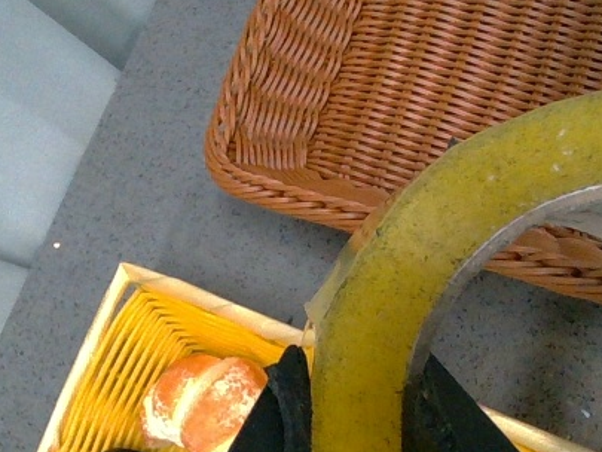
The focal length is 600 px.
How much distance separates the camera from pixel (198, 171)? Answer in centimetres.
about 40.8 cm

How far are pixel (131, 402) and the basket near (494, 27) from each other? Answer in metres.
about 0.298 m

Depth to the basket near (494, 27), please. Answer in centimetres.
about 34.5 cm

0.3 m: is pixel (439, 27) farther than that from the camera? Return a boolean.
true

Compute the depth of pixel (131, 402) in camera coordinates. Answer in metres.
about 0.332 m

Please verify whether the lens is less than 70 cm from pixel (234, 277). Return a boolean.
true

